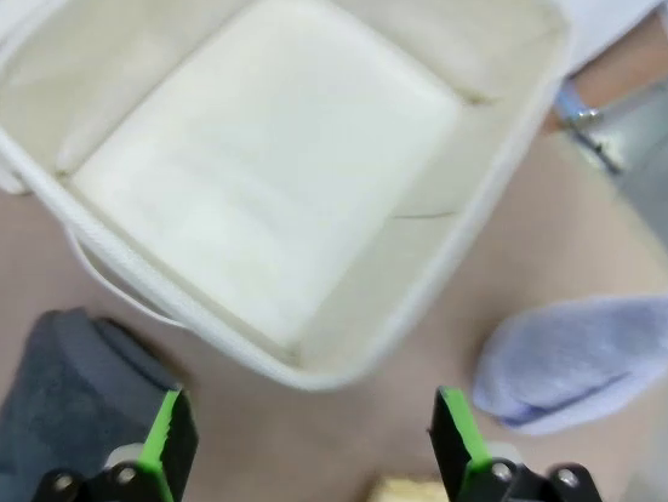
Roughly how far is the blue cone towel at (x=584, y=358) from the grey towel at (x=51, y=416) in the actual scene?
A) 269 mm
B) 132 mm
A) 269 mm
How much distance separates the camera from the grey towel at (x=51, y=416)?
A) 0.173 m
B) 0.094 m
A) 0.173 m
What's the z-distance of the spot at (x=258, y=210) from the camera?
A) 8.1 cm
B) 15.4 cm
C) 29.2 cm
C) 29.2 cm
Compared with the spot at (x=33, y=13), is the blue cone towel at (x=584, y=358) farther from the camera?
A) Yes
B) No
B) No
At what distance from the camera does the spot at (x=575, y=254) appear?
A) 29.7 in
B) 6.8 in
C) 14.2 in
C) 14.2 in
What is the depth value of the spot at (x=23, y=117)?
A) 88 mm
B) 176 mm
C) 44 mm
B) 176 mm
